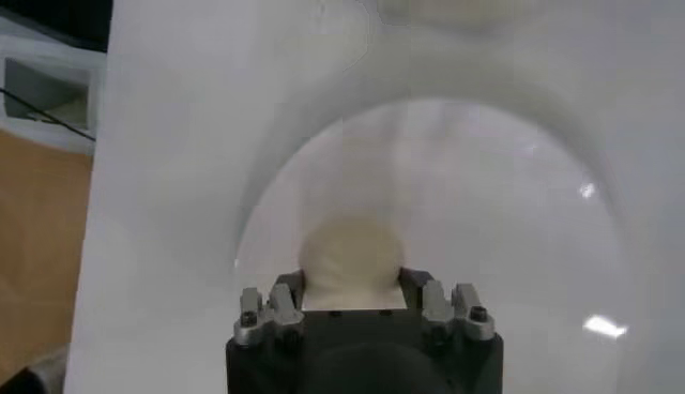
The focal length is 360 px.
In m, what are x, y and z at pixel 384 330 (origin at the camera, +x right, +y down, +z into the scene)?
(0.016, 0.055, 0.151)

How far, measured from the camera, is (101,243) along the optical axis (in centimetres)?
28.3

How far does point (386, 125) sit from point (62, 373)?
1128 millimetres

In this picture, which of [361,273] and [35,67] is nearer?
[361,273]

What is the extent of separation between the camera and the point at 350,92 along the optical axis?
301 millimetres

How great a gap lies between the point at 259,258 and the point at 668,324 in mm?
372

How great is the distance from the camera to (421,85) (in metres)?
0.305

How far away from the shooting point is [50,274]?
3.381 ft

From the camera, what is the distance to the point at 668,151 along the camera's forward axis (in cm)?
32.5

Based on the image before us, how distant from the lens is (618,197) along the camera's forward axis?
12.63 inches

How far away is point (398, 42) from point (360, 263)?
0.193m

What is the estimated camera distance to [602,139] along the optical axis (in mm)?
320

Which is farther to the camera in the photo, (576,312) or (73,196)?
(73,196)

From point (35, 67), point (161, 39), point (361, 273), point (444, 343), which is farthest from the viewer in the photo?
point (35, 67)

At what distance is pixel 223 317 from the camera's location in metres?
0.289

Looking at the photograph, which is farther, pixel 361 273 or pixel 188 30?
pixel 188 30

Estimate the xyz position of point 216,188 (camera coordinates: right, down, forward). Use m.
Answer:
(-0.107, -0.010, 0.291)

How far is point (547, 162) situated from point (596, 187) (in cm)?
5.7

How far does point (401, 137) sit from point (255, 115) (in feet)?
0.401

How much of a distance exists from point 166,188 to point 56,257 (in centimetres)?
103.6

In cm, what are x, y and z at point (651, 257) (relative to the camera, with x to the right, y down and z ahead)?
(27.9, 5.2, 32.2)

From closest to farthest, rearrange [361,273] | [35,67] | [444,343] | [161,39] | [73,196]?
[444,343], [361,273], [161,39], [35,67], [73,196]

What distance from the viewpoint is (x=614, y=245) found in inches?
12.42
